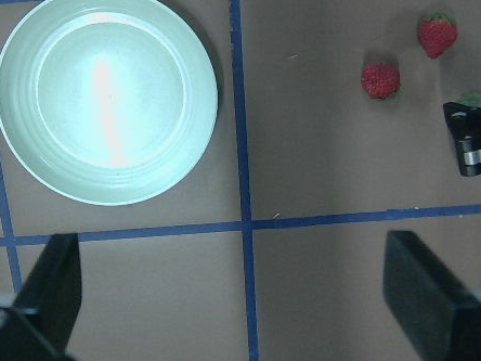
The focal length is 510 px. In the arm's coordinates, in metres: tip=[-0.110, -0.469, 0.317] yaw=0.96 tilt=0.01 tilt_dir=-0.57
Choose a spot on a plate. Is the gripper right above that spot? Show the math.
Plate: pixel (105, 89)
Spot straight below the gripper: (215, 91)
Offset right in the image ≈ -0.100 m
Offset up in the image ≈ 0.001 m
Image right, in the arm's axes = (cos(yaw), sin(yaw)) = (cos(0.96), sin(0.96)) = (0.574, 0.819)
Image up, in the arm's axes = (-sin(yaw), cos(yaw)) = (-0.819, 0.574)
Move = offset right · image right + offset up · image up = -0.100 · (0.574, 0.819) + 0.001 · (-0.819, 0.574) = (-0.058, -0.081) m
New position = tip + move = (-0.110, -0.469) + (-0.058, -0.081) = (-0.168, -0.550) m
Length of the move = √((-0.058)² + (-0.081)²) = 0.100 m
Lined up (within 0.02 m)? 0.100 ≥ 0.02, so no
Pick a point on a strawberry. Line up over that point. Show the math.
Strawberry: pixel (438, 34)
Spot straight below the gripper: (215, 91)
Offset right in the image ≈ 0.188 m
Offset up in the image ≈ 0.049 m
Image right, in the arm's axes = (cos(yaw), sin(yaw)) = (cos(0.96), sin(0.96)) = (0.574, 0.819)
Image up, in the arm's axes = (-sin(yaw), cos(yaw)) = (-0.819, 0.574)
Move = offset right · image right + offset up · image up = 0.188 · (0.574, 0.819) + 0.049 · (-0.819, 0.574) = (0.068, 0.182) m
New position = tip + move = (-0.110, -0.469) + (0.068, 0.182) = (-0.042, -0.287) m
Length of the move = √(0.068² + 0.182²) = 0.194 m
Lined up before the move (within 0.02 m)? 0.194 ≥ 0.02, so no
